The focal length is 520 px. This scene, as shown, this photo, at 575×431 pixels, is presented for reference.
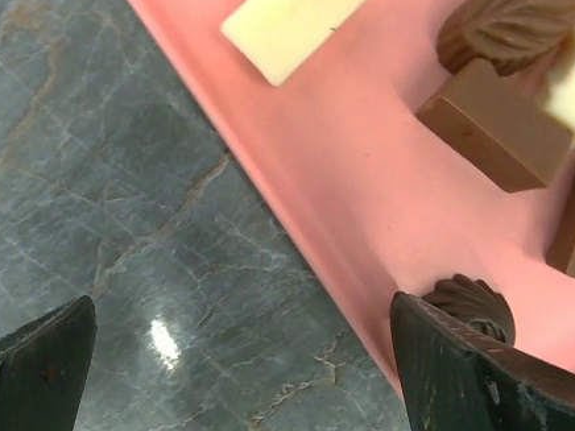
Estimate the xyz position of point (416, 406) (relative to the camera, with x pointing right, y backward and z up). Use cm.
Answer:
(3.2, -12.8, -4.7)

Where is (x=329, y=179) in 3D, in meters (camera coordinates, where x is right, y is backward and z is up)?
(0.012, -0.152, 0.010)

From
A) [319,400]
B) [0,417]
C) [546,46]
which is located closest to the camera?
[0,417]

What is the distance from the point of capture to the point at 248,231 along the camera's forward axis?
15.3 centimetres

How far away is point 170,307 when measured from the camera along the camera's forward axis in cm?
15.3

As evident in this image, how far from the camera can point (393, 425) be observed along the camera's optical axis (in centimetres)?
15.9

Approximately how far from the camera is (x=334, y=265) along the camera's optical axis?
0.499 ft

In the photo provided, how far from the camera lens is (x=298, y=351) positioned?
15.6cm

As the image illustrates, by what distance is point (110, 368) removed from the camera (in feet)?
0.503

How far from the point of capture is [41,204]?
0.490ft

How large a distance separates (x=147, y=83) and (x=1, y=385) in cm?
9.2

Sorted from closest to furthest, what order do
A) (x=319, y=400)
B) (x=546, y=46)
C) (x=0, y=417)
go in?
(x=0, y=417) < (x=546, y=46) < (x=319, y=400)

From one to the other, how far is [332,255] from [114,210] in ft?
0.217

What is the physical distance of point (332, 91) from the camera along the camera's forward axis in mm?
151

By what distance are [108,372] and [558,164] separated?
13.8 centimetres

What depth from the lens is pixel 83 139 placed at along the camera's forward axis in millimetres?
149

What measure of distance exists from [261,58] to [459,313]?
0.282 ft

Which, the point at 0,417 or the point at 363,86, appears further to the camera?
the point at 363,86

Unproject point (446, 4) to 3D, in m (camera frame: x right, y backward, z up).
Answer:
(0.044, -0.151, 0.059)

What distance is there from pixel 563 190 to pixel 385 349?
0.224 feet

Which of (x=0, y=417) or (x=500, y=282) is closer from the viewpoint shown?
(x=0, y=417)

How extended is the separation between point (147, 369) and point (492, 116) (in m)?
0.120
